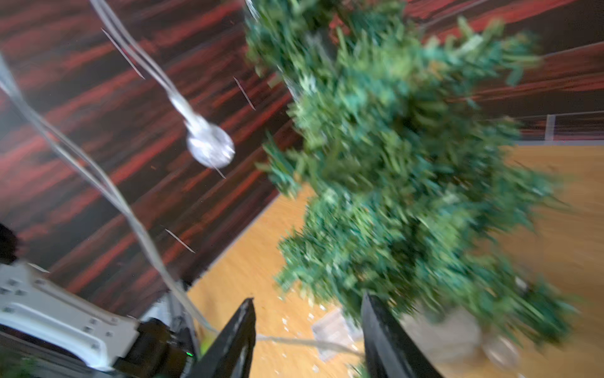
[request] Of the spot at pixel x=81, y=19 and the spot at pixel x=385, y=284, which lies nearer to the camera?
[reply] The spot at pixel x=385, y=284.
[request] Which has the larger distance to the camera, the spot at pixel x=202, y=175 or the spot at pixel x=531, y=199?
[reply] The spot at pixel x=202, y=175.
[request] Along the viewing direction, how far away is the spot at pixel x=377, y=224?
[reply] 0.139 meters.
